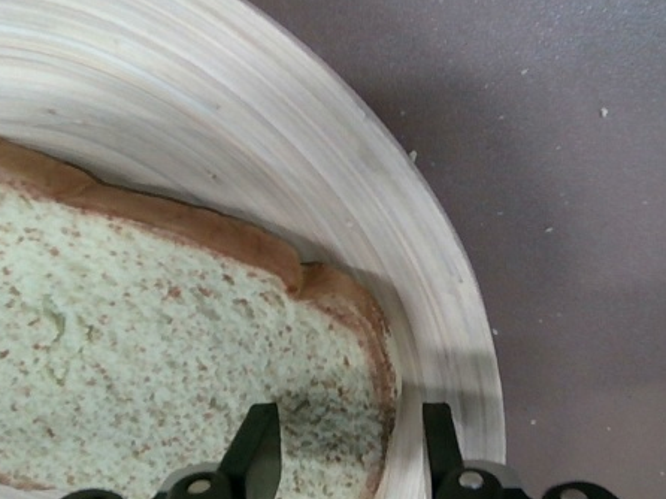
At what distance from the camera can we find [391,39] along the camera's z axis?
16.9cm

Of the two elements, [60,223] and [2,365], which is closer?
[60,223]

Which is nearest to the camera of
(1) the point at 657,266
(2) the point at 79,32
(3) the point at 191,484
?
(3) the point at 191,484

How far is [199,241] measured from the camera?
0.16 metres

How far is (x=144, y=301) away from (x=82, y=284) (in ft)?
0.06

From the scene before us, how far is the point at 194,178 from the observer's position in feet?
0.56

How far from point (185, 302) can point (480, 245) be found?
0.09 m

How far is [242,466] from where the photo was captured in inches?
5.16

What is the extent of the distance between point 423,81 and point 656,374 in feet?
0.41

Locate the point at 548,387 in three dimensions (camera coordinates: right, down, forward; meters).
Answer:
(0.074, 0.048, 0.194)

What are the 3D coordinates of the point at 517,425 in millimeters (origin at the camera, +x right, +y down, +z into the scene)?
(65, 62, 201)

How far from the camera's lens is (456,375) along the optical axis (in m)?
0.15

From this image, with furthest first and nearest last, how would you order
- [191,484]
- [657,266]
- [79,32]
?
[657,266] > [79,32] > [191,484]

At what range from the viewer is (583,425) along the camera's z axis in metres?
0.20

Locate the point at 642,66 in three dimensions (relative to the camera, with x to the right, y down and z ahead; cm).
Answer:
(9.0, -5.3, 15.8)

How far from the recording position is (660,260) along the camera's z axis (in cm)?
17.4

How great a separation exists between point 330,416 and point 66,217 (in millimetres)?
89

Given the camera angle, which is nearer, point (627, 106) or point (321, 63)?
point (321, 63)

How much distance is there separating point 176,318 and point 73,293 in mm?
31

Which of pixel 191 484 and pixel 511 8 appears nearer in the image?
pixel 191 484

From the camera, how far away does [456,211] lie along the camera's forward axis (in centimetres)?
18.2

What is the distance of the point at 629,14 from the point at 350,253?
10.5 centimetres

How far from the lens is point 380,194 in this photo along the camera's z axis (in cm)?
14.3
